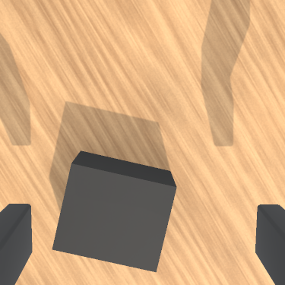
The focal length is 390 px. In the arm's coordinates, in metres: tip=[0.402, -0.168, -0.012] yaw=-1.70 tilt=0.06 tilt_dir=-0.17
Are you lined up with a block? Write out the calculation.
Block: at (115, 211)
Going straight down, the gripper lands at: (143, 216)
Gap right in the picture ≈ -0.010 m
Gap up in the picture ≈ 0.002 m
Picture right, in the arm's axes = (cos(yaw), sin(yaw)) = (cos(-1.70), sin(-1.70)) = (-0.129, -0.992)
Picture up, in the arm's axes = (-sin(yaw), cos(yaw)) = (0.992, -0.129)
Move = gap right × picture right + gap up × picture up = -0.010 × (-0.129, -0.992) + 0.002 × (0.992, -0.129) = (0.003, 0.010) m
Target = tip + move = (0.402, -0.168) + (0.003, 0.010) = (0.405, -0.158) m
Distance to move = √(0.003² + 0.010²) = 0.010 m
Lined up (within 0.02 m)? 0.010 < 0.02, so yes
